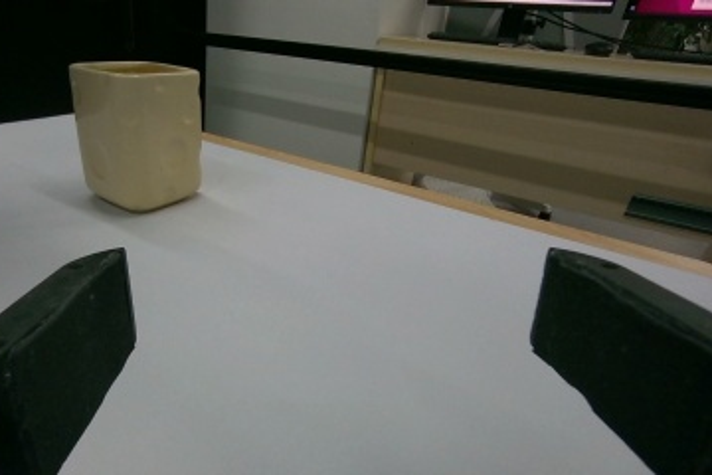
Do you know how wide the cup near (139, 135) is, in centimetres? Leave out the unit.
9.9

